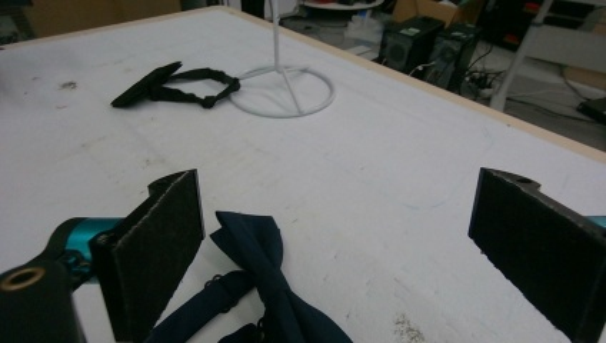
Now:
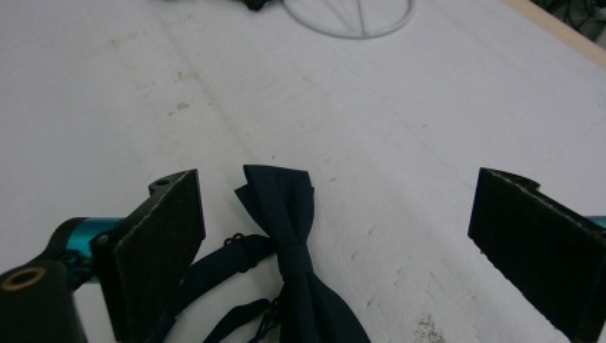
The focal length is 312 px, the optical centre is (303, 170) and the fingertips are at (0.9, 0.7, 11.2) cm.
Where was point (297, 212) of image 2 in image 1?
[269, 245]
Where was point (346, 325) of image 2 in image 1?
[331, 334]
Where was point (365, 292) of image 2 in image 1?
[342, 307]
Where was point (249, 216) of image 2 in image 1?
[225, 257]
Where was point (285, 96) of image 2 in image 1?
[242, 165]
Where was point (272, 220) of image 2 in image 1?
[247, 253]
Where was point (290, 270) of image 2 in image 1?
[270, 291]
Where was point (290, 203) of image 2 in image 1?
[261, 239]
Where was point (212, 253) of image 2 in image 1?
[193, 297]
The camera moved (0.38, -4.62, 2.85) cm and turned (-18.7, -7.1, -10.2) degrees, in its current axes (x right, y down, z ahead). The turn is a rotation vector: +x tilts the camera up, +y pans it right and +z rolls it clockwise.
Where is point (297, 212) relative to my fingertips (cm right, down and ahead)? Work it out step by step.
Match in image 1: (269, 245)
Lens distortion: small
Without the rotation = (269, 245) rotated by (18.7, 7.1, 10.2) degrees = (305, 138)
Parallax in y = 138 - 212 = -74 px
Pixels from centre = 138 - 170 = -32 px
Depth = (focal length · move down - pixels from centre · move ahead) / parallax = (312 · (-4.62) - (-32) · 2.85) / (-74) = (-1441.44 - (-91.2)) / (-74) = -1350.24 / (-74) = 18.2 cm
Right of the camera = (x - centre x) · depth / focal length = (297 - 303) · 18.2 / 312 = -0.3 cm
Down from the camera = (y - centre y) · depth / focal length = (212 - 170) · 18.2 / 312 = 2.4 cm
From the fingertips = (right, down, depth) - fingertips = (-0.3, 2.4, 18.2) - (0.9, 0.7, 11.2) = (-1.2, 1.7, 7.0) cm
Between the fingers? no
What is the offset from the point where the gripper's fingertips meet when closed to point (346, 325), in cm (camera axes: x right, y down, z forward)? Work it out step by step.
Match in image 1: (331, 334)
Lens distortion: small
Without the rotation = (331, 334) rotated by (18.7, 7.1, 10.2) degrees = (347, 226)
Parallax in y = 226 - 325 = -99 px
Pixels from centre = 226 - 170 = 56 px
Depth = (focal length · move down - pixels from centre · move ahead) / parallax = (312 · (-4.62) - 56 · 2.85) / (-99) = (-1441.44 - 159.6) / (-99) = -1601.04 / (-99) = 16.2 cm
Right of the camera = (x - centre x) · depth / focal length = (346 - 303) · 16.2 / 312 = 2.2 cm
Down from the camera = (y - centre y) · depth / focal length = (325 - 170) · 16.2 / 312 = 8.0 cm
From the fingertips = (right, down, depth) - fingertips = (2.2, 8.0, 16.2) - (0.9, 0.7, 11.2) = (1.3, 7.3, 5.0) cm
Between the fingers? no
